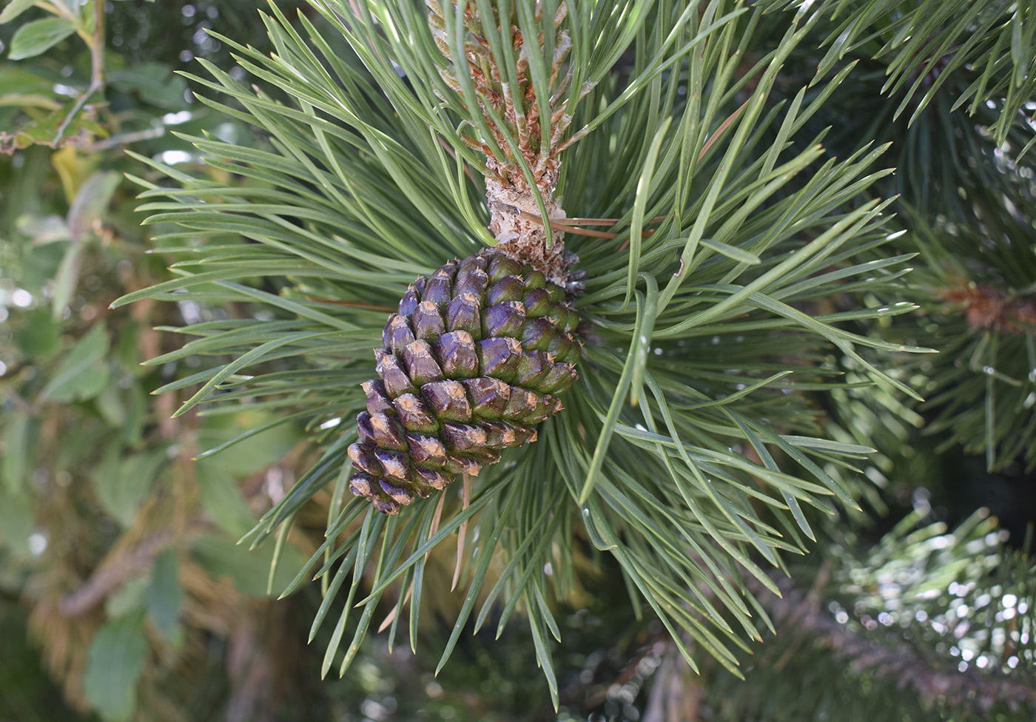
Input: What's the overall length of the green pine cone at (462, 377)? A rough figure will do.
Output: 5 centimetres.
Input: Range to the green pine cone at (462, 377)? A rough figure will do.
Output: 15 centimetres.
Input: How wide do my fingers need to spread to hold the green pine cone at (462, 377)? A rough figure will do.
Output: 3 centimetres.
